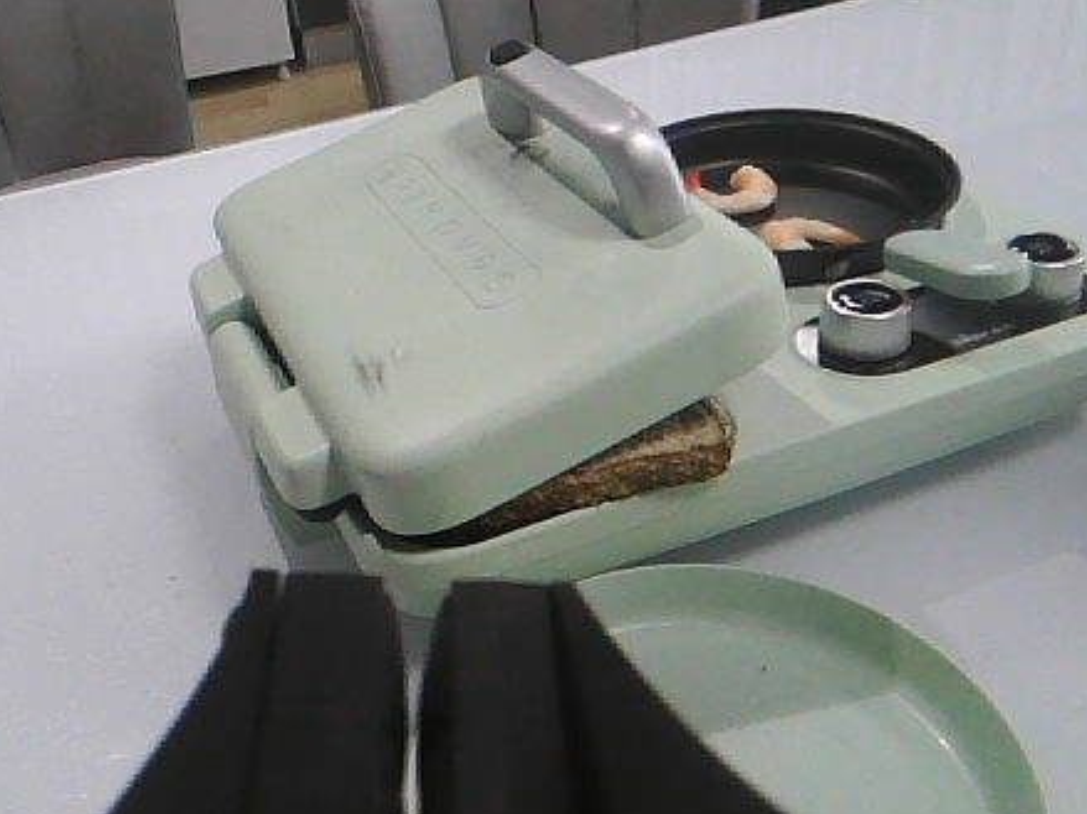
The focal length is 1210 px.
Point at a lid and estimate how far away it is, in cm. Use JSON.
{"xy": [441, 320], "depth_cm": 43.8}
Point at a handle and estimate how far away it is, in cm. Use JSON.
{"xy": [526, 85], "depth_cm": 48.2}
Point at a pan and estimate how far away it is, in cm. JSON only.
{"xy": [865, 174], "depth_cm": 61.6}
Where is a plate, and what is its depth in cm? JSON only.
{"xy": [860, 731], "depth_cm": 39.1}
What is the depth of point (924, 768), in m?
0.375
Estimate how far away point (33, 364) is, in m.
0.662
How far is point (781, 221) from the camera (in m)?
0.573
